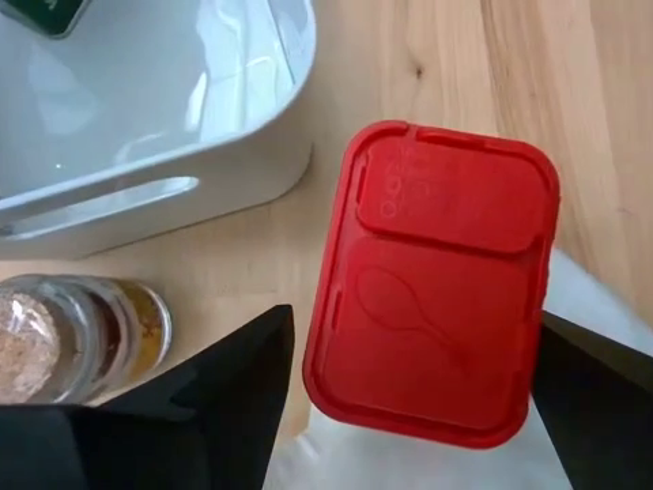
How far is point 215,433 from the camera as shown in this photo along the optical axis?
6.3cm

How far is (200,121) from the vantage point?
0.180 m

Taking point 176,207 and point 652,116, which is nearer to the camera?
point 176,207

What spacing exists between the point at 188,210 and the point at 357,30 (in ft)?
0.340

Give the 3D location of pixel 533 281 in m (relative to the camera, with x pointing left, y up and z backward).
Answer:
(-0.038, -0.007, -0.078)

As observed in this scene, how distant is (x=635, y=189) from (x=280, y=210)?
0.144 metres

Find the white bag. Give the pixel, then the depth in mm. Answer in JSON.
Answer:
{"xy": [323, 470], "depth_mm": 134}

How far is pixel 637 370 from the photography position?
6.6 cm

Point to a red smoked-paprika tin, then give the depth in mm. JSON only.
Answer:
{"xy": [433, 274], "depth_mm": 80}

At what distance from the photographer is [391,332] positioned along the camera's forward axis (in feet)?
0.261

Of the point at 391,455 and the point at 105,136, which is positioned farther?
the point at 105,136

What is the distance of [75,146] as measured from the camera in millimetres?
181

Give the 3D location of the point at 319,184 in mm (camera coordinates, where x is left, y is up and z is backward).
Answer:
(3, 24, -177)

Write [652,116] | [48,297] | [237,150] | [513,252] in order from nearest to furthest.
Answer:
[513,252], [237,150], [48,297], [652,116]

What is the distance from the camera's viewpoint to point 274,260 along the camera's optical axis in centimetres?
17.4

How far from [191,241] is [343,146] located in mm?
71

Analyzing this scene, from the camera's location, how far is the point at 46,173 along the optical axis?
181 millimetres

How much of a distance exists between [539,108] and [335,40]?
89 millimetres

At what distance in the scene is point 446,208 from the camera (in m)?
0.080

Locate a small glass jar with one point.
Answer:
[45,340]
